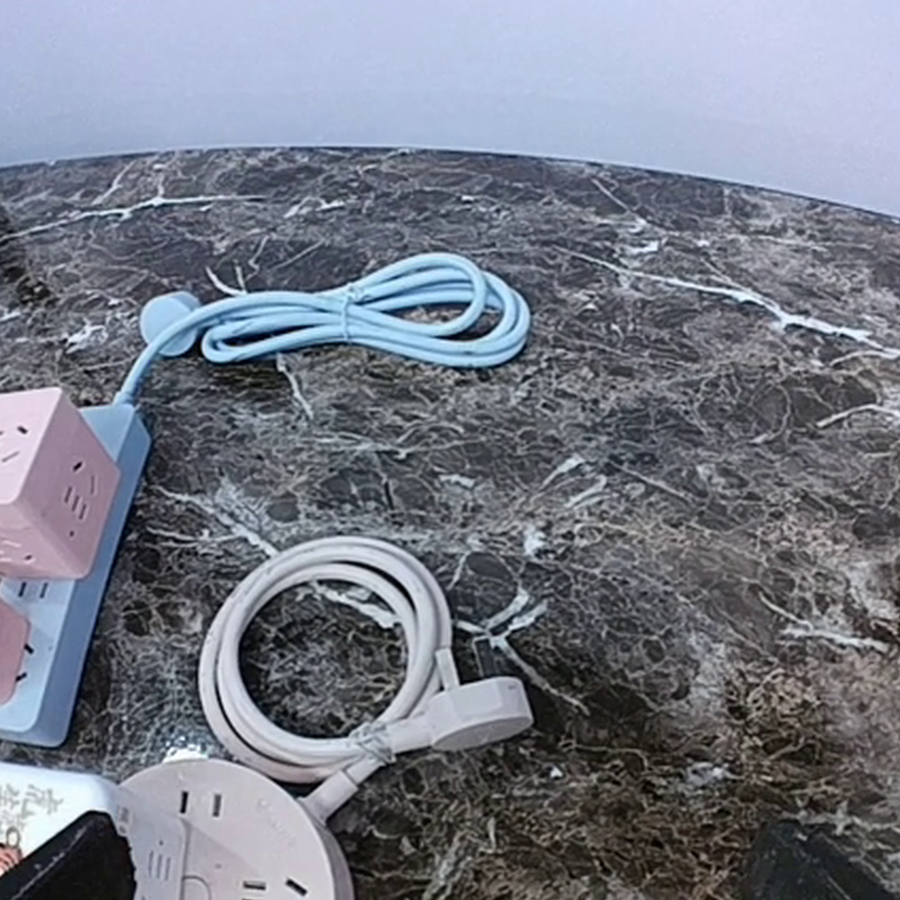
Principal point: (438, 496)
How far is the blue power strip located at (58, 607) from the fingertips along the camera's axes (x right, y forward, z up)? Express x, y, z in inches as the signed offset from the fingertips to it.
(-6.4, 7.4, 0.2)
